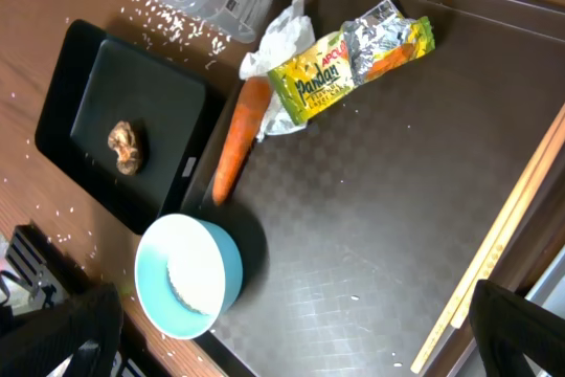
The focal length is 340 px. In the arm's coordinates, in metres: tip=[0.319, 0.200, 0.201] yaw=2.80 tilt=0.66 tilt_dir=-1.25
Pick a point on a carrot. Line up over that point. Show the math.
Carrot: pixel (255, 90)
Going straight down, the gripper lands at: (407, 247)
Gap right in the picture ≈ -0.132 m
Gap up in the picture ≈ 0.142 m
Picture right, in the arm's axes = (cos(yaw), sin(yaw)) = (cos(2.80), sin(2.80)) = (-0.942, 0.335)
Picture up, in the arm's axes = (-sin(yaw), cos(yaw)) = (-0.335, -0.942)
Move = gap right · picture right + gap up · picture up = -0.132 · (-0.942, 0.335) + 0.142 · (-0.335, -0.942) = (0.077, -0.178) m
Target = tip + move = (0.319, 0.200) + (0.077, -0.178) = (0.396, 0.022) m
Length of the move = √(0.077² + (-0.178)²) = 0.194 m
Lined up before moving (within 0.02 m)? 0.194 ≥ 0.02, so no
